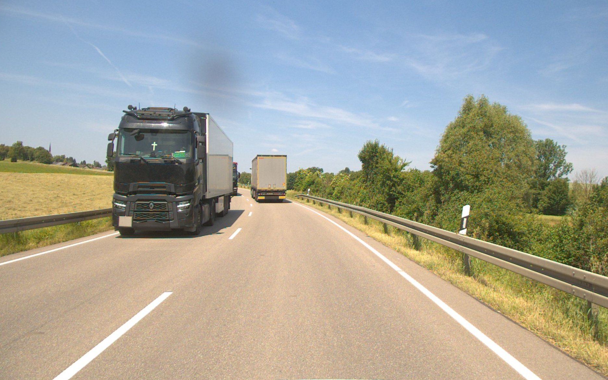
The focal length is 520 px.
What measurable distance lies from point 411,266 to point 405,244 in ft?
11.0

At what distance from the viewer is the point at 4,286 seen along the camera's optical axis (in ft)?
26.7

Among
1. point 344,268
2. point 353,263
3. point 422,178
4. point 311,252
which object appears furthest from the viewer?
point 422,178

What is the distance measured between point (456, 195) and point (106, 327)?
20351 mm

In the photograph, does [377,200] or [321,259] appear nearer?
[321,259]

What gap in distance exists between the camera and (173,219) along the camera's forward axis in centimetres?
1672

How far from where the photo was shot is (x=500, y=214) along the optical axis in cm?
2038

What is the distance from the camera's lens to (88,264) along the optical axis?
10.3 metres

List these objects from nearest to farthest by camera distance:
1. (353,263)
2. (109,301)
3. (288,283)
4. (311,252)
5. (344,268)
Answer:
1. (109,301)
2. (288,283)
3. (344,268)
4. (353,263)
5. (311,252)

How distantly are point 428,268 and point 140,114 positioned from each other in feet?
36.7

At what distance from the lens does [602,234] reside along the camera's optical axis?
11.3 meters

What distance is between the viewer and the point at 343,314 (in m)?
6.36

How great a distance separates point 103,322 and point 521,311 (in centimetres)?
496

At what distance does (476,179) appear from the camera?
2489 cm

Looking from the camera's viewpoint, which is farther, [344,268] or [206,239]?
[206,239]

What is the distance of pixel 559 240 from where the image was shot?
13.9 meters

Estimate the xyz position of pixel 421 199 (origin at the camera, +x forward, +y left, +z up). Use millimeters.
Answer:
(30350, -6860, -542)

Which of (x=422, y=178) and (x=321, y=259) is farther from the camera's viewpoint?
(x=422, y=178)

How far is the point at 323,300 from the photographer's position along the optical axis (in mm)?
7277

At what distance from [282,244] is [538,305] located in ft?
28.3

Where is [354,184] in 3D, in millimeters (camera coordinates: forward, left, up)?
(49312, -4769, 471)

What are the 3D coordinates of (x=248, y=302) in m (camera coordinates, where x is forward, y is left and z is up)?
(7.04, 0.74, -1.44)

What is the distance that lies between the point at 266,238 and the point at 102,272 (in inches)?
269
